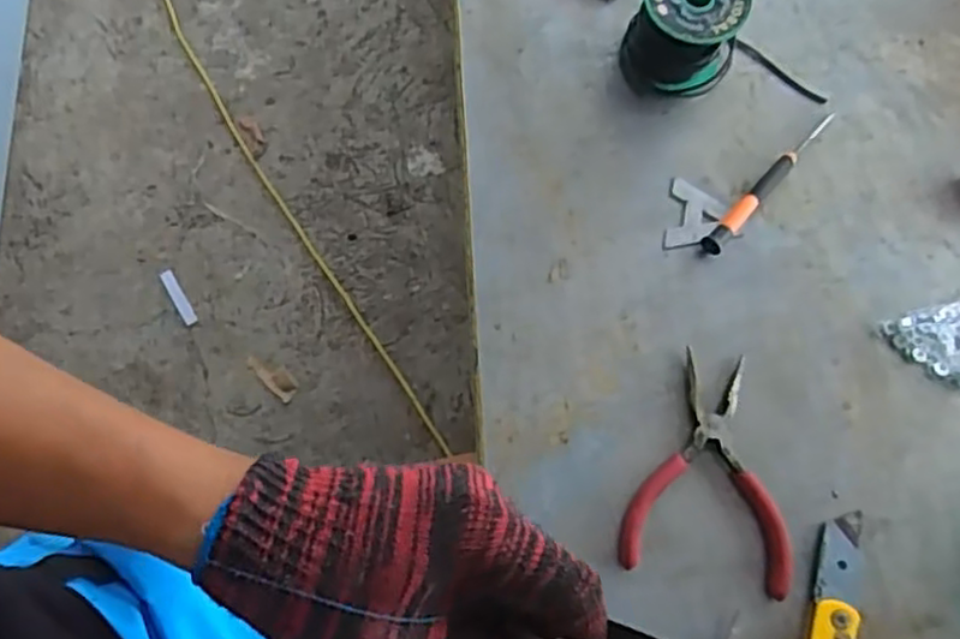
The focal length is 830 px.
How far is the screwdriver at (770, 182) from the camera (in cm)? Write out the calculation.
Edge pixels: (832, 113), (702, 255)
Real size parallel to the image plane: about 13.4 cm
Size in the image = sqrt((832 - 702)^2 + (255 - 113)^2) = 193 px
Distance from the camera = focal length * real size / size in the image = 830 * 13.4 / 193 = 57.6 cm
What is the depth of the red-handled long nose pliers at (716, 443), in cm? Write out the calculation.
Edge pixels: (687, 347), (781, 601)
Real size parallel to the image plane: about 17.0 cm
Size in the image = sqrt((781 - 687)^2 + (601 - 347)^2) = 271 px
Distance from the camera = focal length * real size / size in the image = 830 * 17.0 / 271 = 52.1 cm
